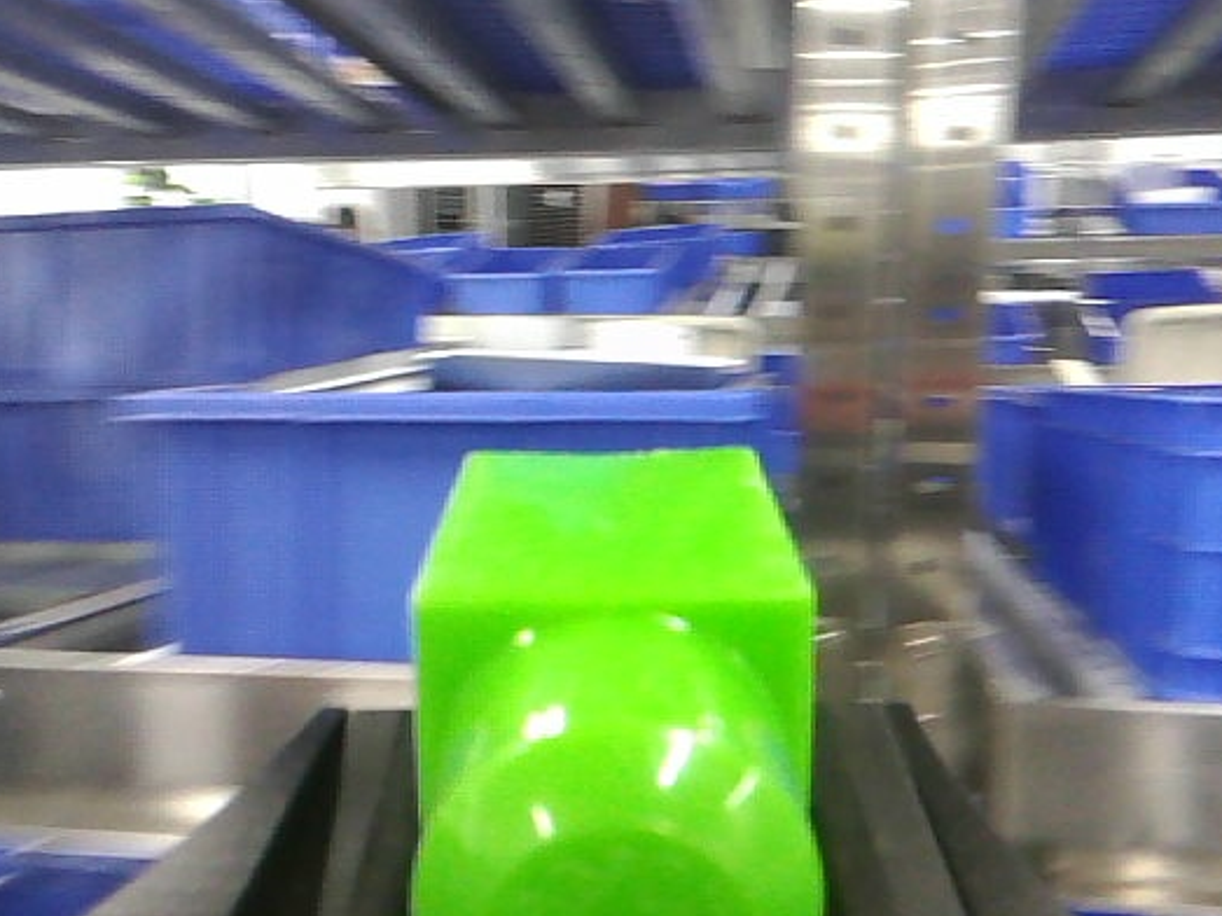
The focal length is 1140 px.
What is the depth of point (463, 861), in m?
0.081
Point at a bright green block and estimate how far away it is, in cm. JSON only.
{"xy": [618, 889], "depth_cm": 7.9}
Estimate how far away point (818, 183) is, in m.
0.650
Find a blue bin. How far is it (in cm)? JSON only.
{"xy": [302, 498], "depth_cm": 68.3}
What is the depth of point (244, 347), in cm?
104.5
